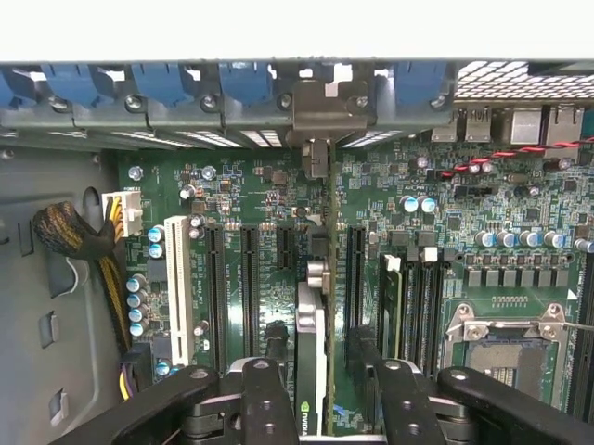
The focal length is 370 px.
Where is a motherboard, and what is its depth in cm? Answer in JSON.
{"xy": [458, 254], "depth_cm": 21.6}
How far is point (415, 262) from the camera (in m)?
0.213
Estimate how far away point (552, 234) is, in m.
0.210
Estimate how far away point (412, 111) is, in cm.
9.9
